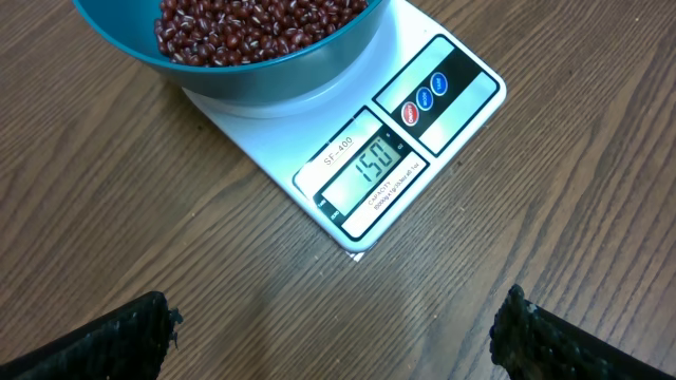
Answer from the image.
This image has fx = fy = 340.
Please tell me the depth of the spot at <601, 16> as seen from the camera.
I'd estimate 25.1 cm.

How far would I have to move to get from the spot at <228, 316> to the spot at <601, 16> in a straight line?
My estimate is 33.6 cm.

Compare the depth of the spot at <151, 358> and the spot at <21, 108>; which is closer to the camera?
That's the spot at <151, 358>.

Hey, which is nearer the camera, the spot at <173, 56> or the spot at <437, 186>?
The spot at <173, 56> is nearer.

